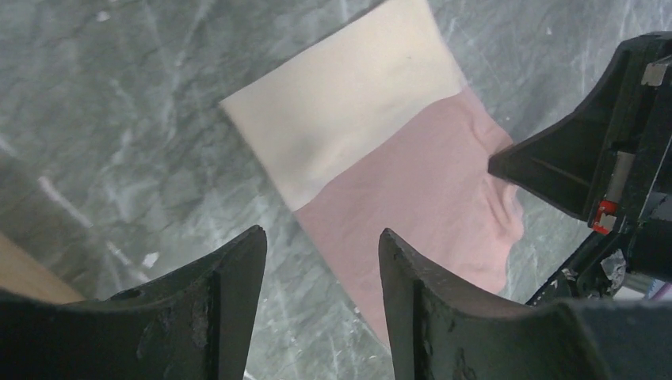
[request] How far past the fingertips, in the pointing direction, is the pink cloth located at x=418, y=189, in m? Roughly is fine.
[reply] 0.08 m.
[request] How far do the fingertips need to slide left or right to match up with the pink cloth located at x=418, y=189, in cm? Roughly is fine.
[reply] 7 cm right.
